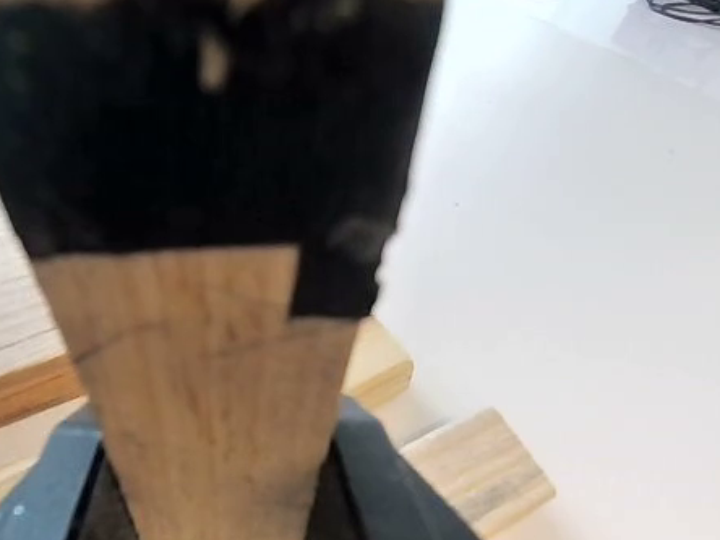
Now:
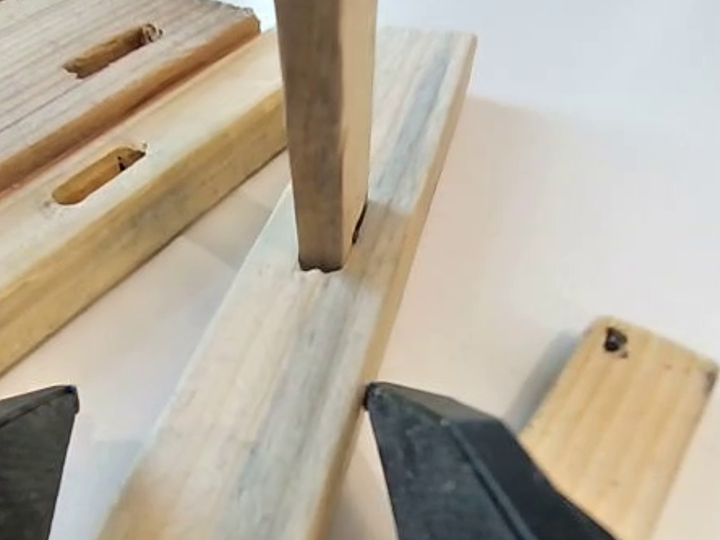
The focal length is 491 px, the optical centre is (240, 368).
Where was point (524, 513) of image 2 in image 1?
on the gripper
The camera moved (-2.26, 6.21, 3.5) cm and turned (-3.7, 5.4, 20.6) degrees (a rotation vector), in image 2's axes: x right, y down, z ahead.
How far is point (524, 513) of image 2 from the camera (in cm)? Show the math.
Match in image 1: it moves with the camera, so can't triangulate
Estimated depth ≈ 5.8 cm
